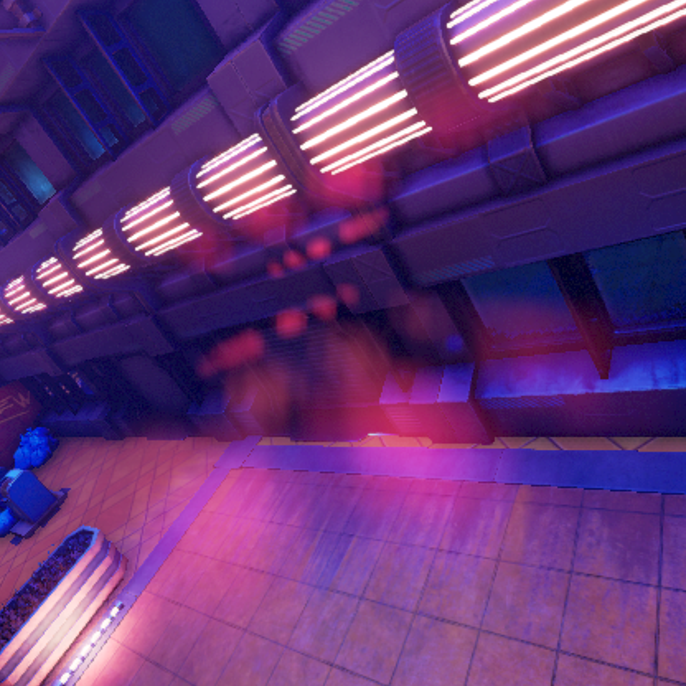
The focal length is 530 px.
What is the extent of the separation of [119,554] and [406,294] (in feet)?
21.6

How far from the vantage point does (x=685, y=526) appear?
511cm

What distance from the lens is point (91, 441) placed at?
47.9 ft

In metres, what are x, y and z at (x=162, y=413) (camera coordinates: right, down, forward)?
(-4.48, 1.67, 13.00)

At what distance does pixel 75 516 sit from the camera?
37.4ft

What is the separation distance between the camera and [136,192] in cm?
714

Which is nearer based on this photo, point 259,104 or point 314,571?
point 259,104

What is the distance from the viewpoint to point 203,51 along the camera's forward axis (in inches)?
235

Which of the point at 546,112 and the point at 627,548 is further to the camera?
the point at 627,548

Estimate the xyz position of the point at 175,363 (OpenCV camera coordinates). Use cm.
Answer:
(-336, 37, 1040)

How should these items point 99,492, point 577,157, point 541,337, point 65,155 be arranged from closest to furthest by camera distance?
point 577,157 < point 541,337 < point 65,155 < point 99,492

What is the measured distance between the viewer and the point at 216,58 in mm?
5960

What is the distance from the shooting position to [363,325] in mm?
7049

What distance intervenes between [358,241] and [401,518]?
3424mm

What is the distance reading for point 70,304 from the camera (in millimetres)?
10183

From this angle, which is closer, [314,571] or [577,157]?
[577,157]

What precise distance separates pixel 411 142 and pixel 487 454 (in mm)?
4065

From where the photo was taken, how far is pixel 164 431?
492 inches

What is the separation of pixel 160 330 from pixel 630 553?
7274 millimetres

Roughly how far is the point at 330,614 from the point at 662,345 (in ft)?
15.0

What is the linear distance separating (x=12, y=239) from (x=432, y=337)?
343 inches

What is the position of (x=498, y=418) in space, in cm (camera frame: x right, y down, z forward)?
(190, 88, 684)

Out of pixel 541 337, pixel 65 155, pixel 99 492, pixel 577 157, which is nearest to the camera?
pixel 577 157
